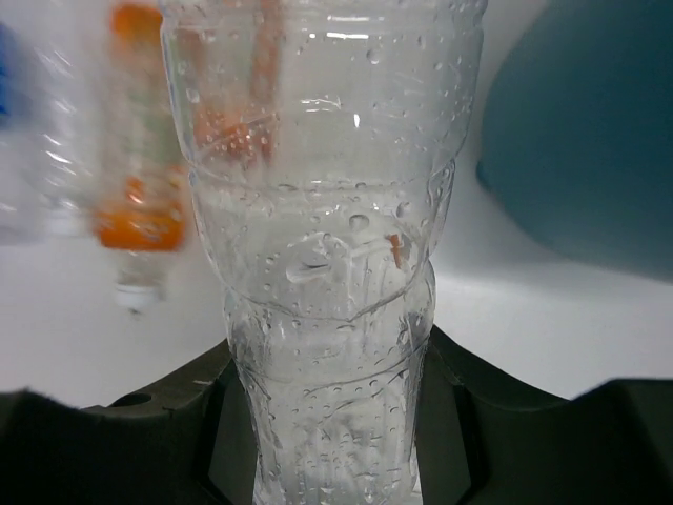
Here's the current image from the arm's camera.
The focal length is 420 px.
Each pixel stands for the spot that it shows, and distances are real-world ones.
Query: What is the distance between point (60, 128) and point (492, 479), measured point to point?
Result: Point (492, 479) lies at a distance from point (60, 128) of about 16.2 inches.
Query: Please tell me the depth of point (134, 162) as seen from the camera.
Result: Point (134, 162) lies at roughly 11.5 inches from the camera.
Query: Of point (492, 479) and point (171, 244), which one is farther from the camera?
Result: Between point (492, 479) and point (171, 244), the one that lies farther from the camera is point (171, 244).
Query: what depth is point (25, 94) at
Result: From the lens, point (25, 94) is about 12.7 inches away.
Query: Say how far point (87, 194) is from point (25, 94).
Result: Measured point to point, point (87, 194) and point (25, 94) are 3.7 inches apart.
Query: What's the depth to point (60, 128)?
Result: In camera coordinates, point (60, 128) has a depth of 13.7 inches.
